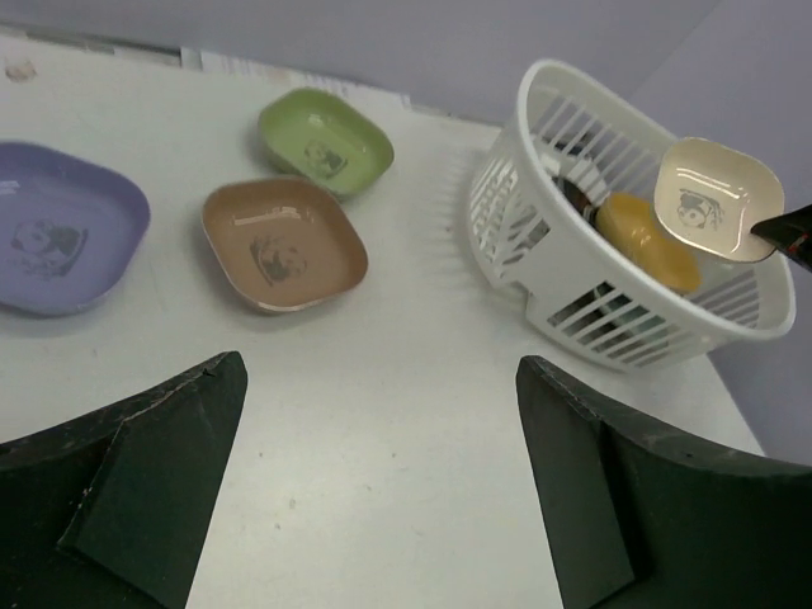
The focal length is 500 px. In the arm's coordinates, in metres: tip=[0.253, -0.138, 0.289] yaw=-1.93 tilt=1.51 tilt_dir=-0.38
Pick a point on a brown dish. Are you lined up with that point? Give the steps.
Brown dish: at (283, 240)
Spot straight below the gripper: (220, 533)
Error right in the picture ≈ 0.003 m
Error up in the picture ≈ 0.273 m
Picture right, in the arm's axes = (cos(yaw), sin(yaw)) = (cos(-1.93), sin(-1.93)) = (-0.352, -0.936)
Picture up, in the arm's axes = (-sin(yaw), cos(yaw)) = (0.936, -0.352)
Move = error right × picture right + error up × picture up = 0.003 × (-0.352, -0.936) + 0.273 × (0.936, -0.352) = (0.254, -0.099) m
Goal = tip + move = (0.253, -0.138) + (0.254, -0.099) = (0.507, -0.237) m
Distance to move = √(0.254² + (-0.099)²) = 0.273 m
Lined up (within 0.02 m)? 0.273 ≥ 0.02, so no
